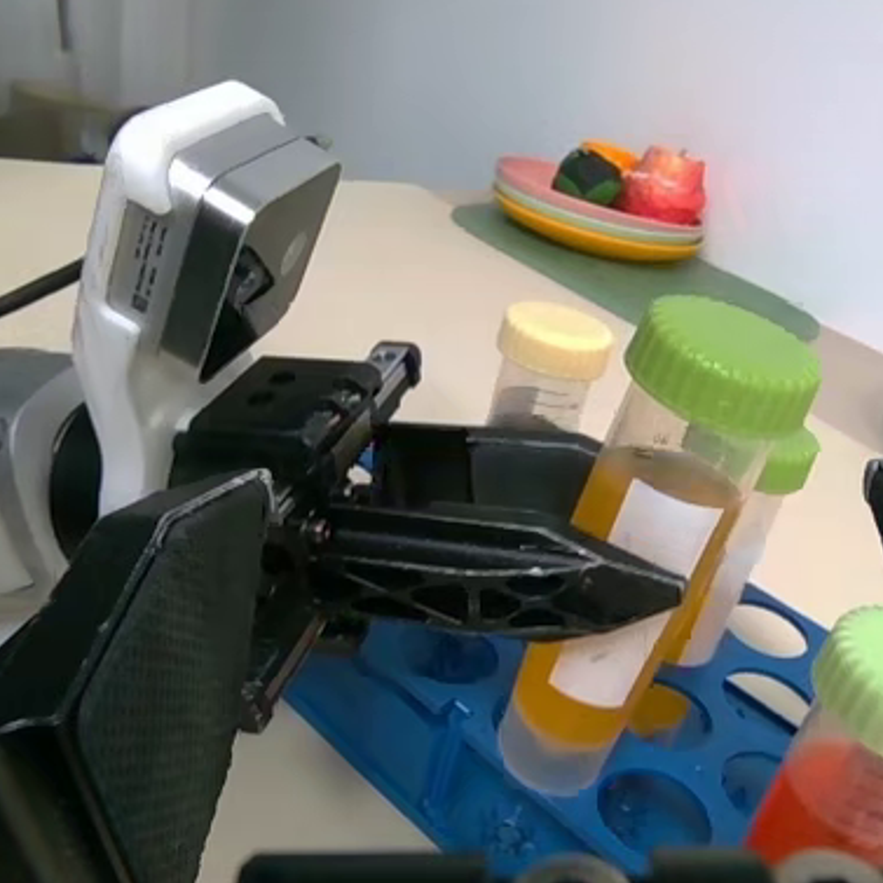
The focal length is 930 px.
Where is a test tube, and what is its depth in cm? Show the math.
Position in the image: (553, 347)
Opposite edges: (501, 361), (601, 374)
Apparent size = √((601 − 501)² + (374 − 361)²) = 101 px
Actual size ≈ 2.9 cm
Depth = focal length × actual size / apparent size = 930 × 2.9 / 101 = 26.7 cm
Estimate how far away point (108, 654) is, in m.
0.07
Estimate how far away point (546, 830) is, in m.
0.22
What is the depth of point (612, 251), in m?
0.77
